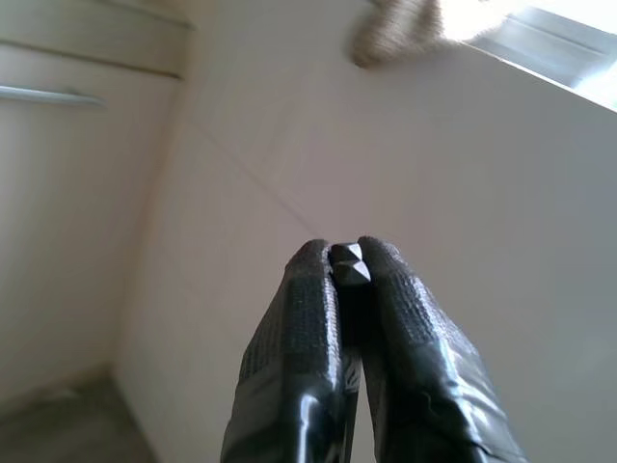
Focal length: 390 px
depth of pixel <17, 40> = 16.6 in.
est. distance pixel <17, 40> to pixel <602, 41> = 22.2 in.
distance from camera to pixel <550, 89> = 10.8 in.
pixel <469, 346> or pixel <602, 41> in front = Pixel <469, 346>.
